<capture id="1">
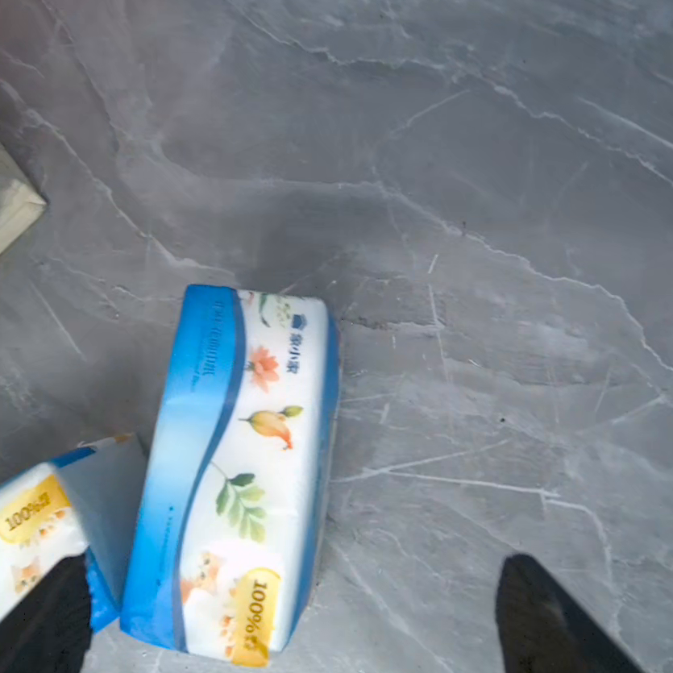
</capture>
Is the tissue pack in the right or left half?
left
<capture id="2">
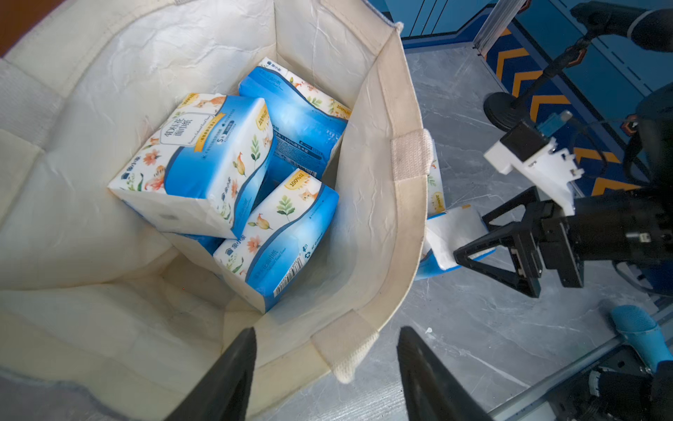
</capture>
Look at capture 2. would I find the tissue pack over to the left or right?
left
